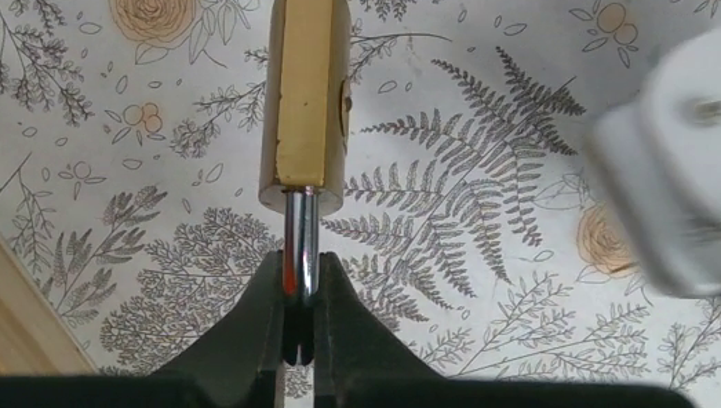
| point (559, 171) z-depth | 10.9 inches |
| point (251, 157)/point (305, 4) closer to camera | point (305, 4) |
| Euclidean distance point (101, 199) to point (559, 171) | 8.4 inches |
